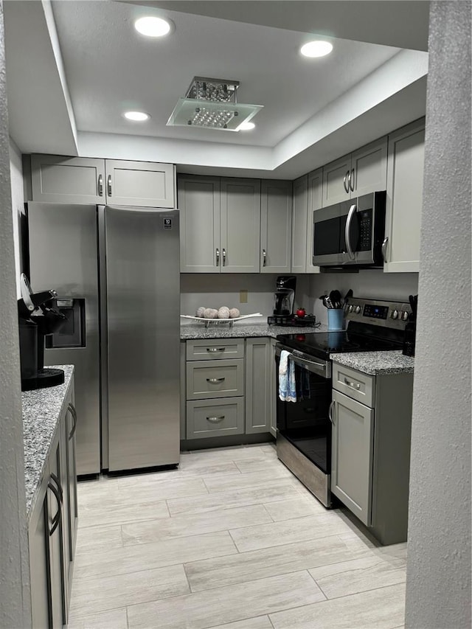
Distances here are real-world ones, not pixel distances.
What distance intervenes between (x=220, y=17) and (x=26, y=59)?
0.80m

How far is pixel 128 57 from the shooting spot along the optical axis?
6.88ft

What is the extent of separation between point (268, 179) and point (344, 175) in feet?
3.20

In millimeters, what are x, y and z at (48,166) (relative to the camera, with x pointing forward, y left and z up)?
(3150, 1307, 1032)

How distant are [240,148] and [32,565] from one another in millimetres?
3128

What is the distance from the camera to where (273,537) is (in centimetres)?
242

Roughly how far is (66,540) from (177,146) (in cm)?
270

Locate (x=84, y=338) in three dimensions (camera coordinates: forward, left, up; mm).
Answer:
(3029, 1015, -163)

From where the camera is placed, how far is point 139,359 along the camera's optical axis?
3.14 metres

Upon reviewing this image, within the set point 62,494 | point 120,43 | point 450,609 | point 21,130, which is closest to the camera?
point 450,609

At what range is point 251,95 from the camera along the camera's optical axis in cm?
257

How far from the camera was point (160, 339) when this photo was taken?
3.18 m

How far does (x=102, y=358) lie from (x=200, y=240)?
52.0 inches

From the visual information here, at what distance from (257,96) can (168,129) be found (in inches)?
32.7

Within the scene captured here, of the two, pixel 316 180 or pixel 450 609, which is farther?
pixel 316 180

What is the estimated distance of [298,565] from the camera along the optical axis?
7.13 feet

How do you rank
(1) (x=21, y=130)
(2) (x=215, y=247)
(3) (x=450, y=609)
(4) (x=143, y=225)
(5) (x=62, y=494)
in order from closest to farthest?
(3) (x=450, y=609)
(5) (x=62, y=494)
(1) (x=21, y=130)
(4) (x=143, y=225)
(2) (x=215, y=247)

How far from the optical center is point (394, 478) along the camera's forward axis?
2.33 meters

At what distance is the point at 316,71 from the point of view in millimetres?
2252

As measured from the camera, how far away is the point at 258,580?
2.07 meters

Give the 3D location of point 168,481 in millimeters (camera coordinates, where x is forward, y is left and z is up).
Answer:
(3096, 462, -1140)

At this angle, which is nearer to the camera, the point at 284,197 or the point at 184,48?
the point at 184,48
